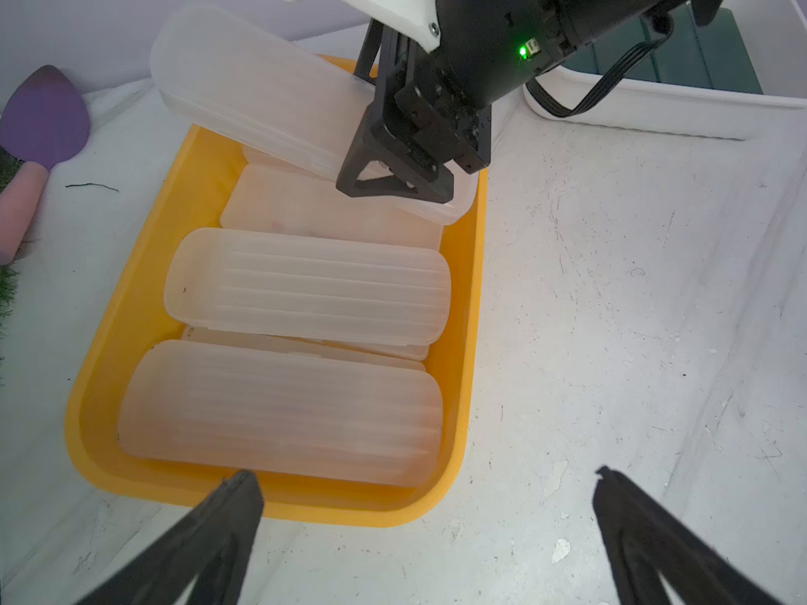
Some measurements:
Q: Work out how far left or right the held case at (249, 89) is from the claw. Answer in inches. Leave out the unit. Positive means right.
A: -4.8
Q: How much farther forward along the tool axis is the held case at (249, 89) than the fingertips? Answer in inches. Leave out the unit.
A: 7.8
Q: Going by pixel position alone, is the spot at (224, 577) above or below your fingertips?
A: below
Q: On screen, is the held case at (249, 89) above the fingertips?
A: yes
